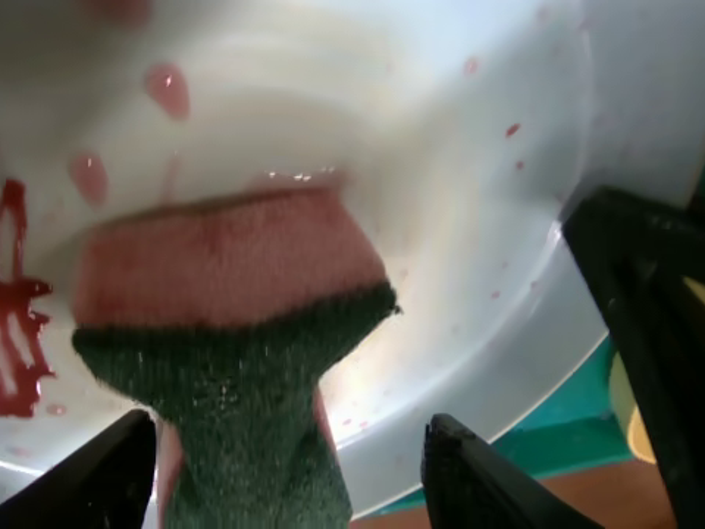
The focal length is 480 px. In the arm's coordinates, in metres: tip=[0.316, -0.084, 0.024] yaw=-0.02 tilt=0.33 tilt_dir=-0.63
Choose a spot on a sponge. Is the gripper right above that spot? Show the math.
Sponge: at (237, 279)
Where the gripper would land: (285, 435)
Error right in the picture ~ -0.006 m
Error up in the picture ~ 0.033 m
Picture right, in the arm's axes = (cos(yaw), sin(yaw)) = (cos(-0.02), sin(-0.02)) = (1.000, -0.020)
Picture up, in the arm's axes = (-sin(yaw), cos(yaw)) = (0.020, 1.000)
Move = error right * picture right + error up * picture up = -0.006 * (1.000, -0.020) + 0.033 * (0.020, 1.000) = (-0.005, 0.033) m
Goal = tip + move = (0.316, -0.084) + (-0.005, 0.033) = (0.311, -0.051) m
Length of the move = sqrt((-0.005)**2 + 0.033**2) = 0.033 m
Lined up (within 0.02 m)? 0.033 >= 0.02, so no
